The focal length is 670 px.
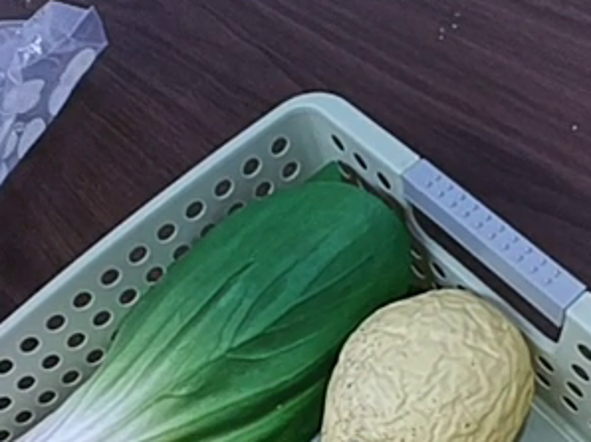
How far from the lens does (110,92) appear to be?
44.9 centimetres

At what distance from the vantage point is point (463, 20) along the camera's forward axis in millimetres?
400

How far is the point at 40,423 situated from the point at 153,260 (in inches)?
3.32

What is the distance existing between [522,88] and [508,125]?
29mm

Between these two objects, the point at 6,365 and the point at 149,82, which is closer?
the point at 6,365

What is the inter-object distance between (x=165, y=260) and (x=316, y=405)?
3.42 inches

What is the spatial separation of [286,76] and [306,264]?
19.5 centimetres

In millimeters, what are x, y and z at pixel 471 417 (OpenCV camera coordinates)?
(55, 64, 205)

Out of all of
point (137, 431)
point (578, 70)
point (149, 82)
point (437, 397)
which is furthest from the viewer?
point (149, 82)

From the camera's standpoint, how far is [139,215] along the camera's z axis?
0.867 ft

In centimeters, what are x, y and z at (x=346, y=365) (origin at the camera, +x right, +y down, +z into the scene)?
(1.7, 5.0, 22.9)

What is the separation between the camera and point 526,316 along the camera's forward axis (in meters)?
0.219

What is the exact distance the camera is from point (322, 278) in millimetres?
243

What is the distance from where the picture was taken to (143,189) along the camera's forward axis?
0.389 meters

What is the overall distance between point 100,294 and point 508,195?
0.648 ft

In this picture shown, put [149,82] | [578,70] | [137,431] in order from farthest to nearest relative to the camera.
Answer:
1. [149,82]
2. [578,70]
3. [137,431]

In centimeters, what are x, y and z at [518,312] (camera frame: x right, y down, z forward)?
(7.6, 3.2, 22.2)

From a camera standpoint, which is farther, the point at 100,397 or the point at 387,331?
the point at 100,397

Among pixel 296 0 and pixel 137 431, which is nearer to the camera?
pixel 137 431

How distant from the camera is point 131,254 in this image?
27.0 centimetres

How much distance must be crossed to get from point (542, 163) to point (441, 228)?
117 millimetres

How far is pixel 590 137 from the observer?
0.327m

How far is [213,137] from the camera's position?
39.6cm
